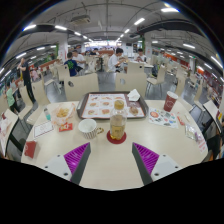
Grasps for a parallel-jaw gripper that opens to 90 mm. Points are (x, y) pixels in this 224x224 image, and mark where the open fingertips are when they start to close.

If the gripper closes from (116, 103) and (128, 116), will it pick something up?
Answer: Yes

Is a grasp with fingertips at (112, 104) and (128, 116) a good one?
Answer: Yes

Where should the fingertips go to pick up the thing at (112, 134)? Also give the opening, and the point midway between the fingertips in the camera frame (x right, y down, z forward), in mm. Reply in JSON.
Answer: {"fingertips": [[107, 108], [129, 113]], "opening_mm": 78, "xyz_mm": [19, -3, 287]}

